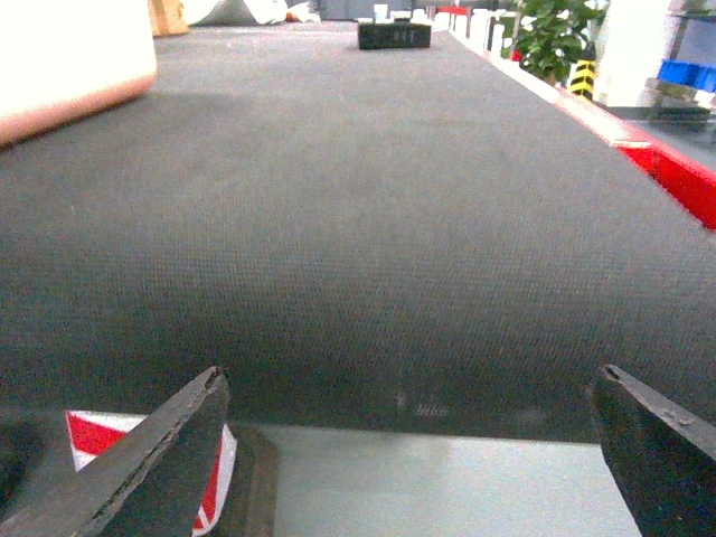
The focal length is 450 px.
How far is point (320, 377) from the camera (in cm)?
16.0
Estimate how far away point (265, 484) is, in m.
0.93
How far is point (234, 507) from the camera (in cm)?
86.5
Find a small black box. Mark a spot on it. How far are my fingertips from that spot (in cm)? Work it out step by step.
Where the fingertips would meet: at (404, 381), depth ≈ 10.1 cm
Small black box: at (396, 34), depth ≈ 87.3 cm
Ahead = object depth - fingertip depth = 87.3 - 10.1 = 77.2 cm
Right of the fingertips ≈ 5.4 cm
Down from the fingertips ≈ -50.1 cm
Distance = sqrt(ahead^2 + right^2 + down^2) = sqrt(77.2^2 + 5.4^2 + (-50.1)^2) = 92.2 cm
